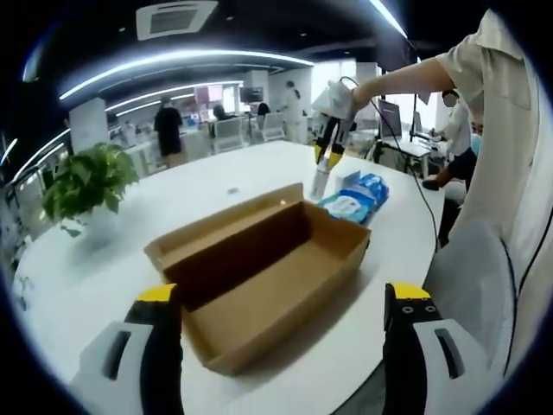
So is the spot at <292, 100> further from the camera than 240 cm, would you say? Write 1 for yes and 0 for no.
1

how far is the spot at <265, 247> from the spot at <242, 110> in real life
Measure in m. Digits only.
4.006

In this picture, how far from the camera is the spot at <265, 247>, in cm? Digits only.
33.0

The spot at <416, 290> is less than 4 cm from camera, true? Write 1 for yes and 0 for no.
0

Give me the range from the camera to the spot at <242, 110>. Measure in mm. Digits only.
3575

